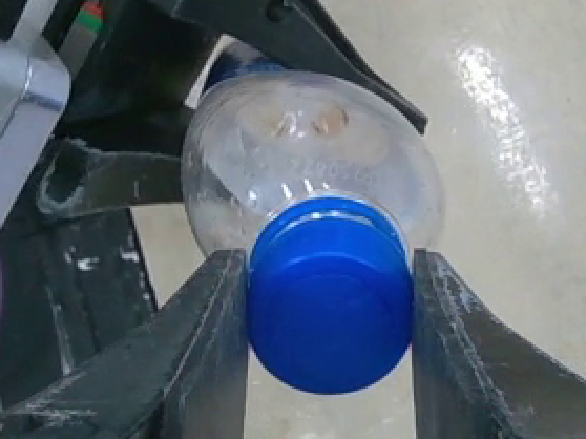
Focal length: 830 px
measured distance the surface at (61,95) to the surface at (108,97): 5.7 centimetres
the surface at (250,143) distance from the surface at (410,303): 7.5 centimetres
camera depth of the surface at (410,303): 13.8 centimetres
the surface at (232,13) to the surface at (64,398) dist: 15.5 centimetres
